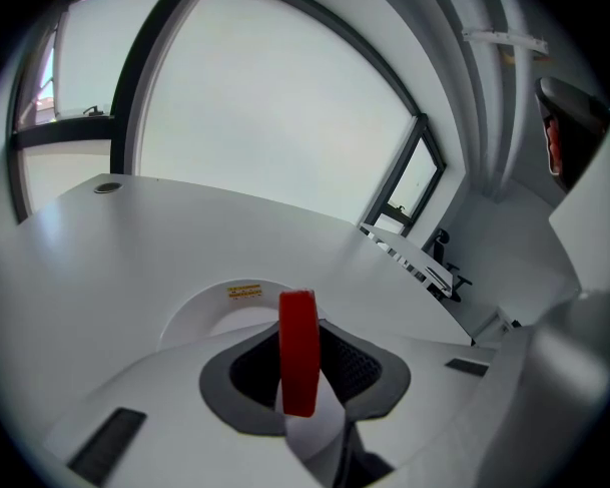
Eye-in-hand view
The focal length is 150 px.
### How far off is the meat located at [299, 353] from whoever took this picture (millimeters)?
65 millimeters.

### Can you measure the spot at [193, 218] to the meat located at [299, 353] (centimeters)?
29.4 centimeters.

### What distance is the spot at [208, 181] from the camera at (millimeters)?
630 millimeters.

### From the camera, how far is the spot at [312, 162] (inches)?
31.8 inches.

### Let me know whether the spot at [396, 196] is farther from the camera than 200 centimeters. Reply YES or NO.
NO.

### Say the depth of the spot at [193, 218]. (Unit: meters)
0.246 meters.

